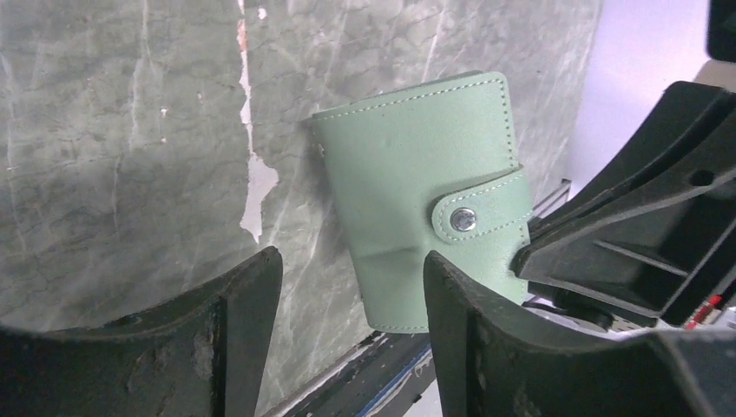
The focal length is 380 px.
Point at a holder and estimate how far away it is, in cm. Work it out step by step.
Pixel: (408, 192)
Endpoints: (343, 230), (526, 178)
Size in pixels = sqrt((526 - 343)^2 + (230 - 178)^2) = 190 px
Real size: about 8.0 cm
Depth = focal length * real size / size in pixels = 380 * 8.0 / 190 = 16.0 cm
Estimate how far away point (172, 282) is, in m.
0.140
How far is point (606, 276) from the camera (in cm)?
17.1
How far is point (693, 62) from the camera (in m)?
0.535
